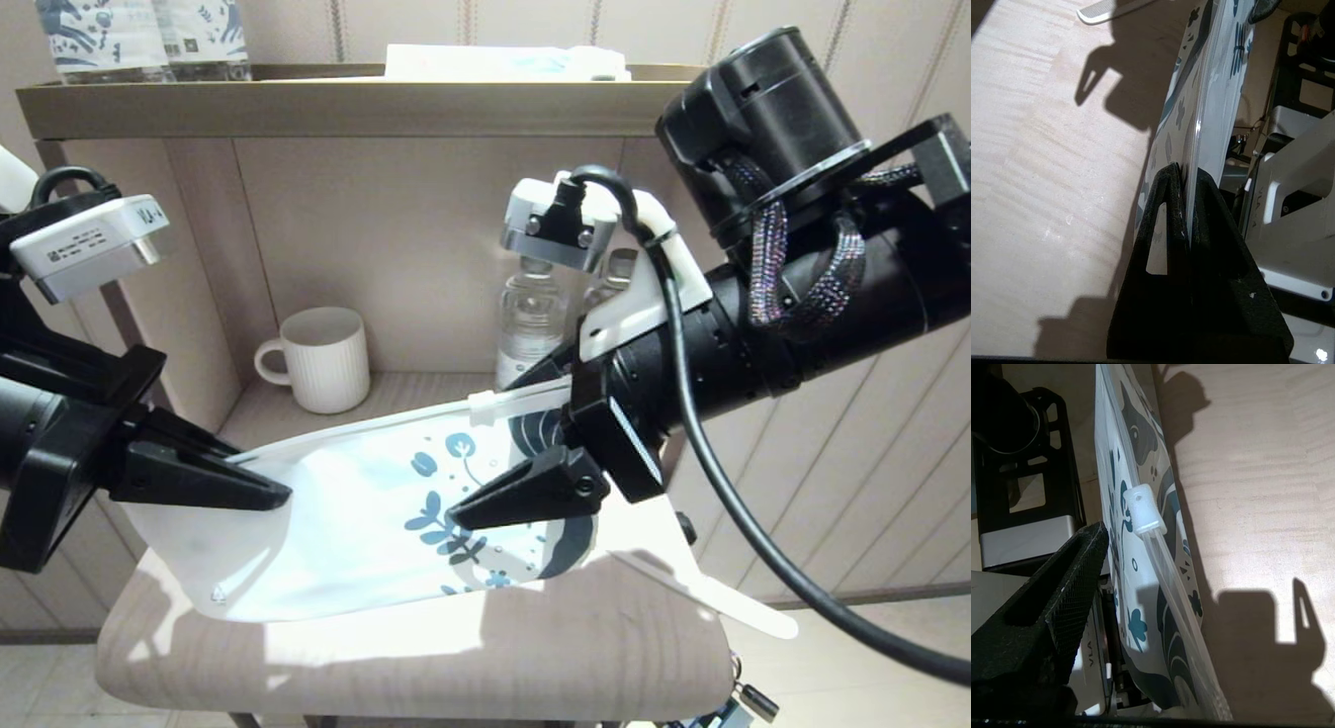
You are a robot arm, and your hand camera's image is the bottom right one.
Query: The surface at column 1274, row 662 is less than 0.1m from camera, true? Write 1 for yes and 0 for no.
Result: 0
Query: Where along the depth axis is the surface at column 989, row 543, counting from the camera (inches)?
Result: about 20.6in
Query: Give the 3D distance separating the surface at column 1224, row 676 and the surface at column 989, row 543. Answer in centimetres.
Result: about 40.9cm
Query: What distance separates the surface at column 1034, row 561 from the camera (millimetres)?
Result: about 499mm
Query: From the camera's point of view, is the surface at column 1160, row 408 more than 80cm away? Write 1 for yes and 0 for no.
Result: 0
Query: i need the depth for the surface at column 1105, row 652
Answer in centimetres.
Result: about 48.9cm
